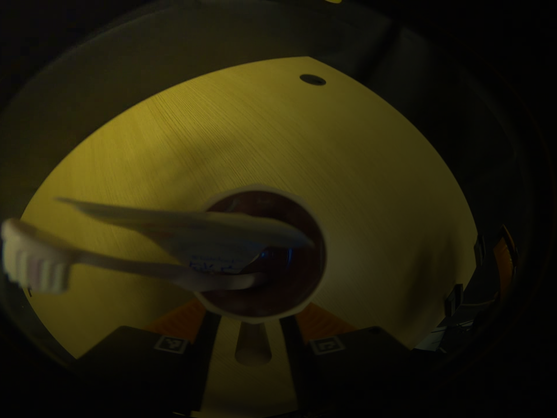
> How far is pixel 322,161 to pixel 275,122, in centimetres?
9.3 centimetres
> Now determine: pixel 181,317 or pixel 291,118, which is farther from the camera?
pixel 291,118
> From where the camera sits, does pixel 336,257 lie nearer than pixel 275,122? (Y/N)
Y
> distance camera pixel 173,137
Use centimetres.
21.7 centimetres
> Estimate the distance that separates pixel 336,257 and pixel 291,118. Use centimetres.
22.5 centimetres
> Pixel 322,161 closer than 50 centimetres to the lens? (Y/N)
Y
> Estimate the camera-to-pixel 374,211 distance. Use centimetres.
22.2 centimetres
